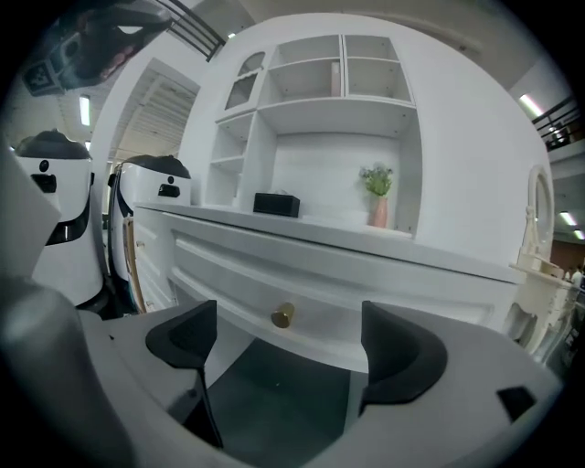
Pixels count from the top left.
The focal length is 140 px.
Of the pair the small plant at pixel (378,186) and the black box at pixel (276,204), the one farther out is the black box.
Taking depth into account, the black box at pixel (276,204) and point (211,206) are 0.366 m apart.
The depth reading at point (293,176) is 0.730 m.
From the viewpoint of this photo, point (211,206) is 0.678 m away.
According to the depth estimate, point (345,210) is 0.646 m from the camera.
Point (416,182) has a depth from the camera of 0.377 m.
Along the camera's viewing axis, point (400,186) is 0.516 m out.
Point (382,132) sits 0.519 m from the camera.
